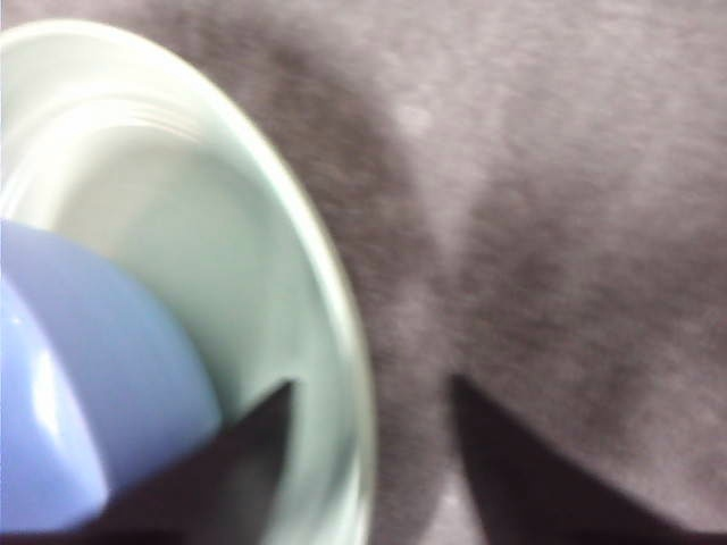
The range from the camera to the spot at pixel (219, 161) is 5 in.
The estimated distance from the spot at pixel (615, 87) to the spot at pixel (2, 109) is 7 in.
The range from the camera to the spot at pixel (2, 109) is 6 in.
